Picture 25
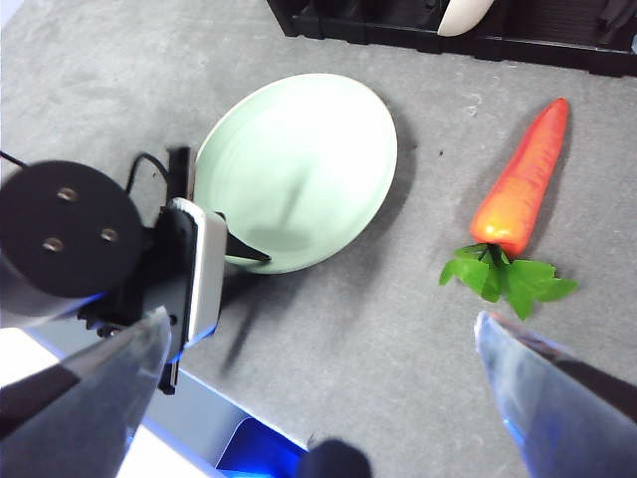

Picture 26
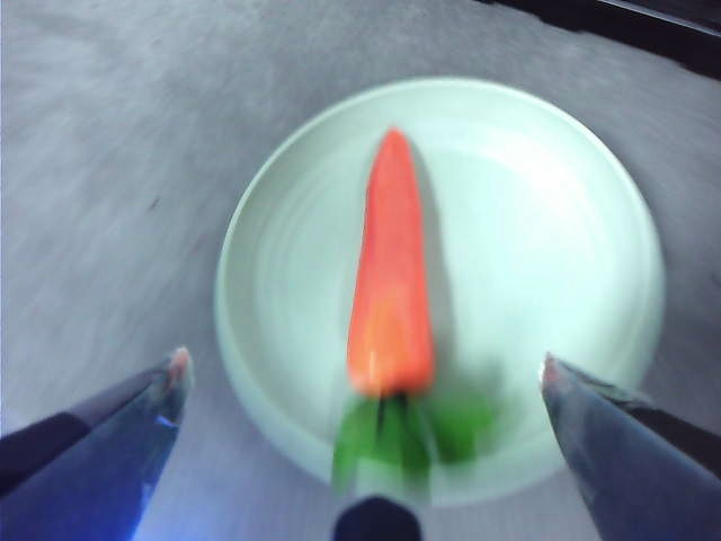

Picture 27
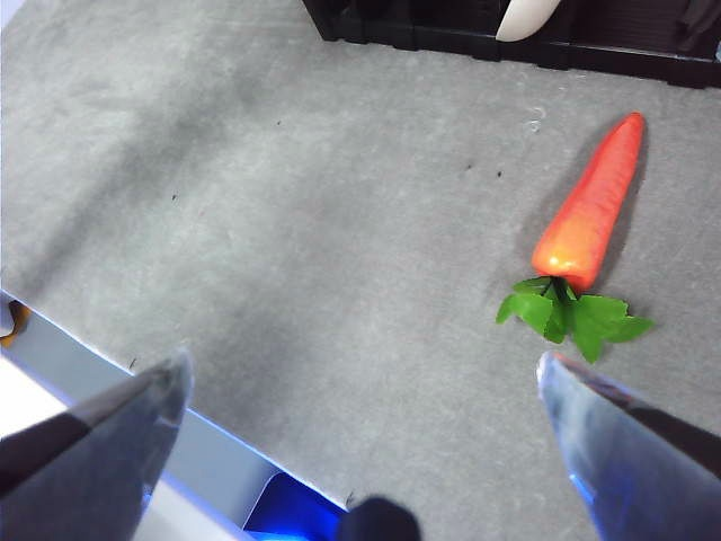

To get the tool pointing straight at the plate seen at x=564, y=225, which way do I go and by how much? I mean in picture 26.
9 centimetres to the right; 0 centimetres up

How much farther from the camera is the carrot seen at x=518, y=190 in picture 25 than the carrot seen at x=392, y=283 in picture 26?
9 centimetres

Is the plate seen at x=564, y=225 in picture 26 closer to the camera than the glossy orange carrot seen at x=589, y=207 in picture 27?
yes

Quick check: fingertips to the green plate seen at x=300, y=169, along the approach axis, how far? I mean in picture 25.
30 centimetres

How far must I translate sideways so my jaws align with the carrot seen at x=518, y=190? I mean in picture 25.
13 centimetres to the right

